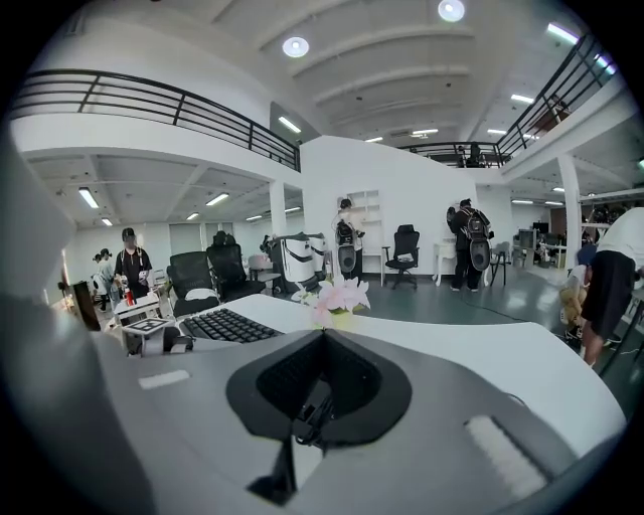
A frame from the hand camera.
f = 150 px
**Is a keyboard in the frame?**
yep

